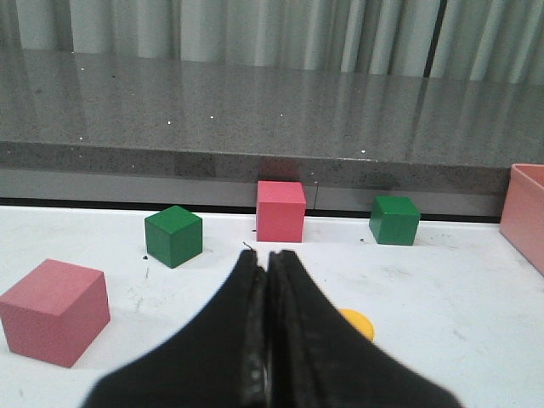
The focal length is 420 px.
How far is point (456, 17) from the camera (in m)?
1.113
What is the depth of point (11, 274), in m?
0.452
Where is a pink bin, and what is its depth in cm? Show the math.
Position in the image: (522, 221)
Edges: (521, 164), (521, 253)
Apparent size = 253 - 164 = 89 px
True size: about 12.0 cm
Depth = focal length * true size / apparent size = 420 * 12.0 / 89 = 56.6 cm
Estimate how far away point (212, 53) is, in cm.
113.0
